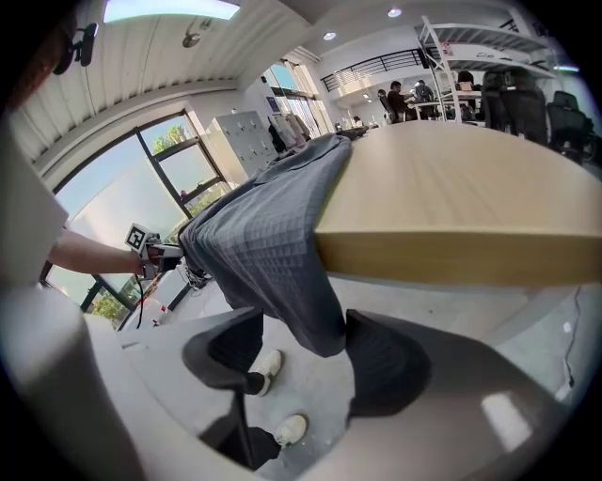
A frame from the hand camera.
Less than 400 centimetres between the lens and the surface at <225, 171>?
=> Yes.
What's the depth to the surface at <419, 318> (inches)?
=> ~23.5 inches.
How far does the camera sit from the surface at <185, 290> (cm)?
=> ~167.6 centimetres.
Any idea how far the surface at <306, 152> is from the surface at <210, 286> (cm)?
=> ~193.3 centimetres.
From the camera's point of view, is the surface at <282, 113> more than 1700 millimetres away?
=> Yes.
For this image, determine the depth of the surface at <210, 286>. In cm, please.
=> ~156.9 centimetres.
